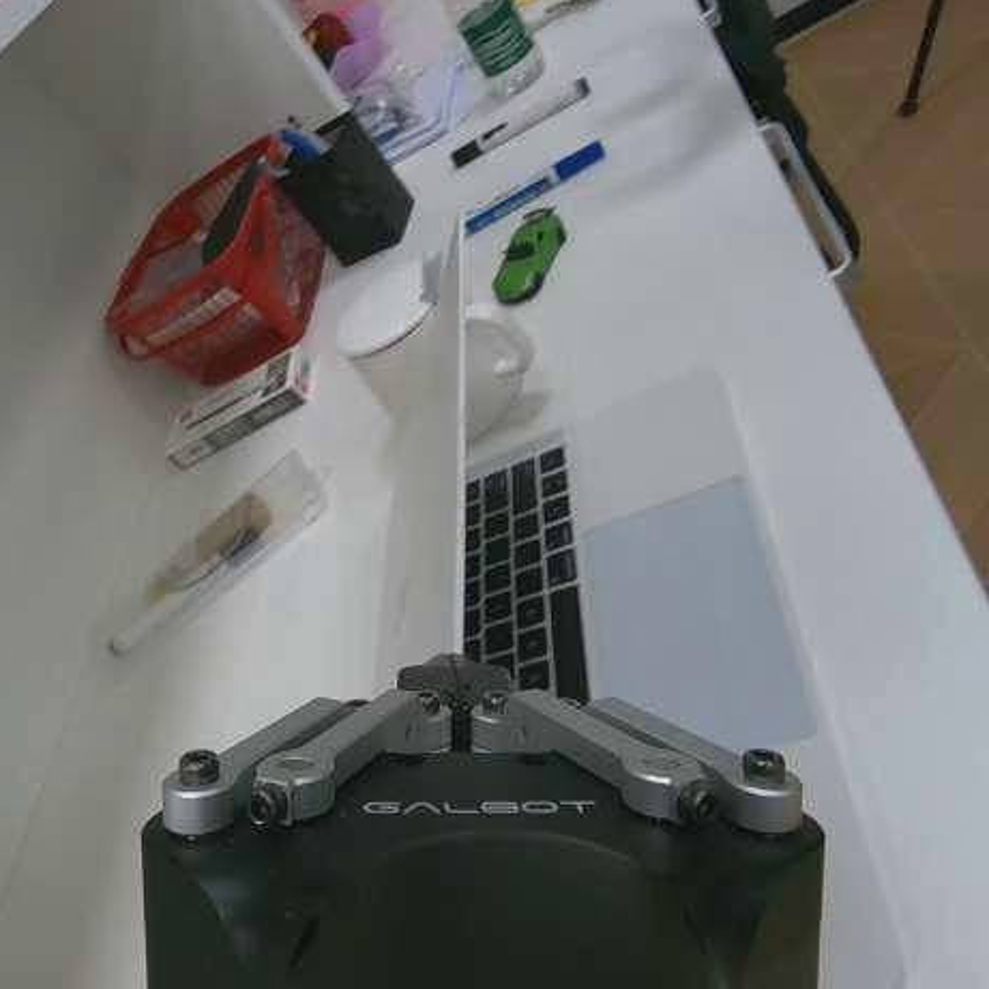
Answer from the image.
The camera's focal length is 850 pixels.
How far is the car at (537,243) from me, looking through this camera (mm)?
617 mm

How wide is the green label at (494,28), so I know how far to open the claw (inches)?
2.1 in

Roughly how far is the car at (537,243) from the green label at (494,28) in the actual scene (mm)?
334 mm

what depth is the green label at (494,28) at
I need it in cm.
81.7 cm

